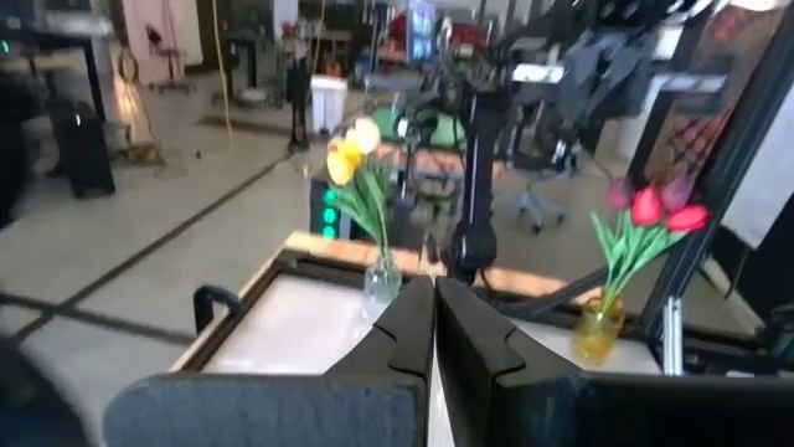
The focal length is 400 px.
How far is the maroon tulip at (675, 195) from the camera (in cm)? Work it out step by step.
Actual size: about 4.4 cm
Edge pixels: (664, 204), (691, 182)
Size in pixels = sqrt((691 - 664)^2 + (204 - 182)^2) = 35 px
Depth = focal length * actual size / size in pixels = 400 * 4.4 / 35 = 50.3 cm
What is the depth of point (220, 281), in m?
2.25
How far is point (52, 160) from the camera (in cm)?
330.2
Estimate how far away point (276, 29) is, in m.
5.10
